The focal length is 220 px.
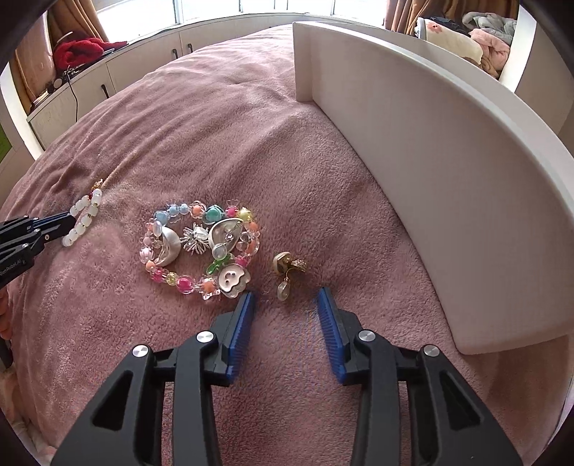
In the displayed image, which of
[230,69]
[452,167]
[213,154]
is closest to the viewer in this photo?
[452,167]

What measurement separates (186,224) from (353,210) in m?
0.108

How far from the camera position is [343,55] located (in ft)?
0.363

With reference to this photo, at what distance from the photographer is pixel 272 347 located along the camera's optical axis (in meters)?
0.098

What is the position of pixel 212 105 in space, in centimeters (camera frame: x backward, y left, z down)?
(-19.4, 7.8, -14.1)

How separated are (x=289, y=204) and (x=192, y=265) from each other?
7.1 centimetres

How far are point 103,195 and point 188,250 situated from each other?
0.116m

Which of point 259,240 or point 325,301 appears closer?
point 325,301

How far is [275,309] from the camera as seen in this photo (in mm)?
109

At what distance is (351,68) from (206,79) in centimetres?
22.1

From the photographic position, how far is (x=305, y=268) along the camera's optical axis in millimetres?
119

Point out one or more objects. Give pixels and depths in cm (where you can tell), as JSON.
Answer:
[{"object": "white tray", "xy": [431, 143], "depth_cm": 7.7}, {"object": "gold earring", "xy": [285, 270], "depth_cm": 11.9}, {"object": "colourful bead bracelet", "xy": [197, 247]}]

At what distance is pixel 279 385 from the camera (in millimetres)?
88

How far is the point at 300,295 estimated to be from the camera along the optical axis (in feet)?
0.370

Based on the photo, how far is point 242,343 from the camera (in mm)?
83

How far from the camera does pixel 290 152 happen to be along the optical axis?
16.2 cm

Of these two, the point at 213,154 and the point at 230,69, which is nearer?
the point at 213,154

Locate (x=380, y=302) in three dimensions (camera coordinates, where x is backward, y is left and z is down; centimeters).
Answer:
(-11.0, -5.1, 3.5)
